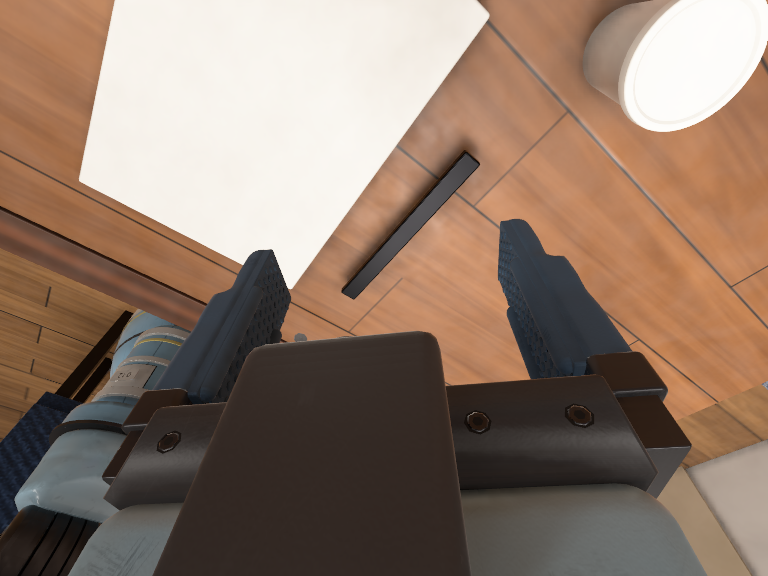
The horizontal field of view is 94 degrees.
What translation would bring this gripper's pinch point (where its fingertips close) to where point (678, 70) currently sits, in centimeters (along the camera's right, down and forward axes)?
(18.6, -12.7, 7.1)

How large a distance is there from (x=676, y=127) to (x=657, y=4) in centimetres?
7.9

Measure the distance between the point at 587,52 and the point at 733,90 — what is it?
105mm

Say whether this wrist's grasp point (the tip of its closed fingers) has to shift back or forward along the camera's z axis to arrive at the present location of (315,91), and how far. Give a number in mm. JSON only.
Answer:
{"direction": "forward", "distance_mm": 154}

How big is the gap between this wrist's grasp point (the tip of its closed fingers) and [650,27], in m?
0.221

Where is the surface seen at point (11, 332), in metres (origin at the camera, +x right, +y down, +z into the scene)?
(-1.671, 0.200, 1.616)

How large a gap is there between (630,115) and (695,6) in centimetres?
6.0

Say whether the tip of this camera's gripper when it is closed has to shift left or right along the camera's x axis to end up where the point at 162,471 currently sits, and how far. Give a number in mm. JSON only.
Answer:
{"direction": "left", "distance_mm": 43}

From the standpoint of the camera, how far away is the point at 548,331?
9.5 cm

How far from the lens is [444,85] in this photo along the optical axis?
315 millimetres

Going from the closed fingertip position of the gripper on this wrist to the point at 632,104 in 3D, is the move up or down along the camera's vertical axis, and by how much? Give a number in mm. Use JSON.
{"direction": "up", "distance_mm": 111}

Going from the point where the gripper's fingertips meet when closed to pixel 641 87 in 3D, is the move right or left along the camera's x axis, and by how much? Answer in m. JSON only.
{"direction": "right", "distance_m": 0.167}

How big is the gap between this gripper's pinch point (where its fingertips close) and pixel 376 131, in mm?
219

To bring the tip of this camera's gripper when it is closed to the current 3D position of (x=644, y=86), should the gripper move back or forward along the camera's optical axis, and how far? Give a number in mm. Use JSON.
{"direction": "forward", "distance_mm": 77}

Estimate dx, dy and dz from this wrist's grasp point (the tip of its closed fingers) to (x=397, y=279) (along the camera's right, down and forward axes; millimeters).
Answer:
(15, 1, 290)

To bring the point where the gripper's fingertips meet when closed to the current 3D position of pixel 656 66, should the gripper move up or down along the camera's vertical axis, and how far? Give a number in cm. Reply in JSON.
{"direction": "up", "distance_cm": 12.9}

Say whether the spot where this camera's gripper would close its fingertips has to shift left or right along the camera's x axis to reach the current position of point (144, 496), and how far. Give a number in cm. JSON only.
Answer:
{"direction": "left", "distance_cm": 4.4}

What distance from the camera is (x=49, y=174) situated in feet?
1.207

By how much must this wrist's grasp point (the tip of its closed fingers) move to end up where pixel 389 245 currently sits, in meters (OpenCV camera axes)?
(0.005, -0.035, 0.232)

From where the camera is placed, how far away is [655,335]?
50.5cm
